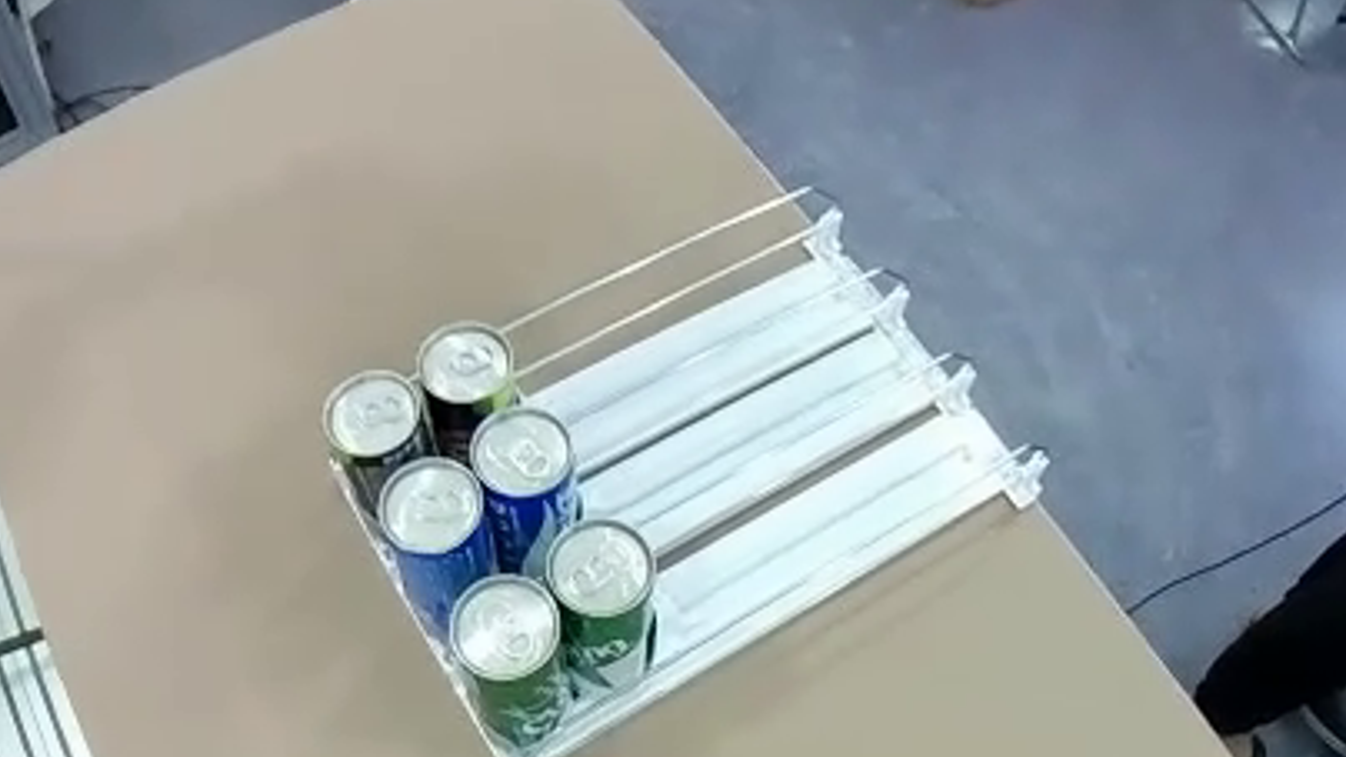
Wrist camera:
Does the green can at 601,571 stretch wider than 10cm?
no
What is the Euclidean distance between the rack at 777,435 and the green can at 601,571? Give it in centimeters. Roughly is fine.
approx. 23cm
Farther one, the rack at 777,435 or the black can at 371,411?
the rack
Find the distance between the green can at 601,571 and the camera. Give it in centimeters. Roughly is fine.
approx. 56cm
